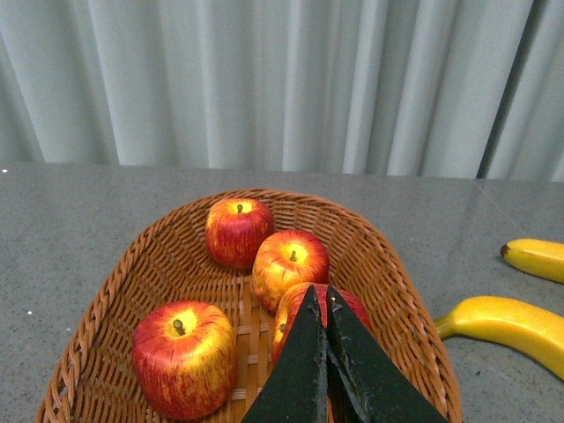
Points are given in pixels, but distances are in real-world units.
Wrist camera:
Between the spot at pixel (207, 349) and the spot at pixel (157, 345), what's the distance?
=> 1.2 inches.
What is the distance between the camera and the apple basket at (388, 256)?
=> 12.2 inches.
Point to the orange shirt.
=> I can't see the orange shirt here.
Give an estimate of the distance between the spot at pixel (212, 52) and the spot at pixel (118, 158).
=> 10.5 inches.
